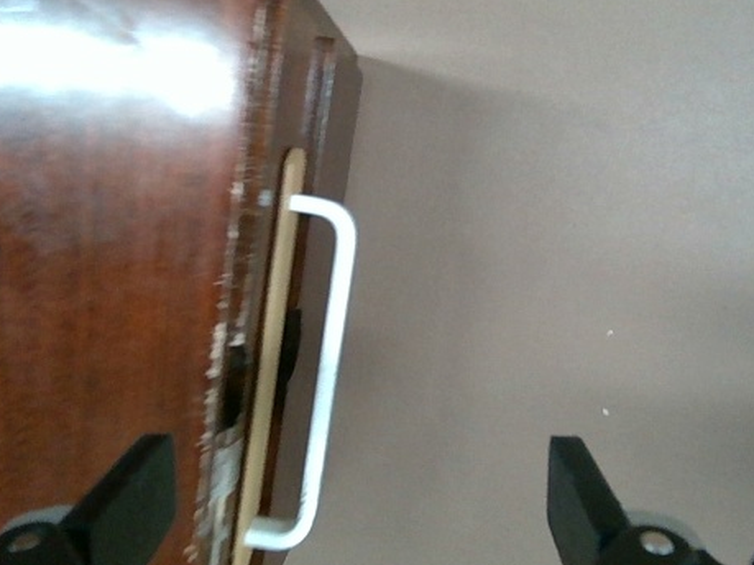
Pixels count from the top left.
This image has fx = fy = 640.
- Sideways, where's the handle at (331, 353) compared to the fingertips?
- Left: 2.1 cm.
- Which way must you shift to be aligned with the box at (51, 238): left or right?
- Left.
- Up or down in my own frame, to aim at the box at (51, 238)?
- Up.
- Estimate how far from the lens the handle at (331, 353) is.
- 28.8 cm.
